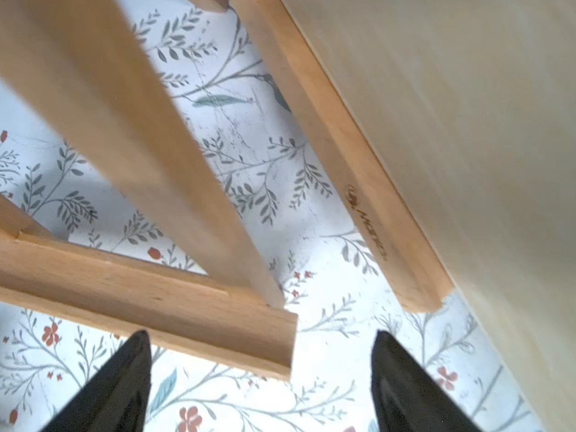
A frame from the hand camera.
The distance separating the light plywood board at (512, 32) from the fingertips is 4.0 inches.
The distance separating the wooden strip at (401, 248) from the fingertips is 3.1 inches.
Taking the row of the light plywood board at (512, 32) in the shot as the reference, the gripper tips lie below it.
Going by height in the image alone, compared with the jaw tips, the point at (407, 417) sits lower.
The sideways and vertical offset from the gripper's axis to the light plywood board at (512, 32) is 2.3 inches right and 3.3 inches up.
